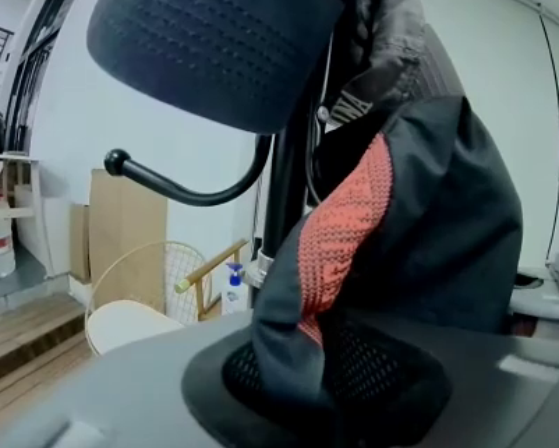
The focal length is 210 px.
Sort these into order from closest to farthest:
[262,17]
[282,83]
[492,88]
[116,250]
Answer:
[262,17] → [282,83] → [492,88] → [116,250]

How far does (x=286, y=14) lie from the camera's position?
0.058 metres

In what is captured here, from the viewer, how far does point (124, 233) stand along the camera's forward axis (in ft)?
3.405

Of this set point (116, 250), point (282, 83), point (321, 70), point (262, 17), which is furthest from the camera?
point (116, 250)

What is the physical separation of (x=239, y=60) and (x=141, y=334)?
0.939 m

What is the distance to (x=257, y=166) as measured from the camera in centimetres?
15.5

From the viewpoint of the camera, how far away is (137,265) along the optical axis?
3.353 feet

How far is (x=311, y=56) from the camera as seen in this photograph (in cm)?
8.2

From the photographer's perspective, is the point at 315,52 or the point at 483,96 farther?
the point at 483,96

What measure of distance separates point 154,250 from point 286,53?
1.132m

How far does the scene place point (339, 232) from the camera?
0.072m

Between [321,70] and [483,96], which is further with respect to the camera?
[483,96]

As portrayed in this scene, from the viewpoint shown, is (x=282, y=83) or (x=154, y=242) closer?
(x=282, y=83)

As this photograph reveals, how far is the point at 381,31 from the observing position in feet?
0.329

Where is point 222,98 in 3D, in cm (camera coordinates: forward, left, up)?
(6.8, 2.2, 4.5)

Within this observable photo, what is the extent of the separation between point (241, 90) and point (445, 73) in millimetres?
140

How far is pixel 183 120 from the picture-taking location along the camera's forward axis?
2.880 feet

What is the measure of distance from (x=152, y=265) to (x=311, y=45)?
3.859 ft

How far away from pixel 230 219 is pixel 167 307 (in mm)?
612

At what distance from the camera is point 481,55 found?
53.8cm

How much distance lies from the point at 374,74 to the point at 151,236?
3.733ft

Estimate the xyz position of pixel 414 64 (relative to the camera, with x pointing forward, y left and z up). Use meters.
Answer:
(0.100, -0.089, 0.107)

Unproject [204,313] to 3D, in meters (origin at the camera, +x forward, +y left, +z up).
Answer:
(0.593, 0.221, -0.261)
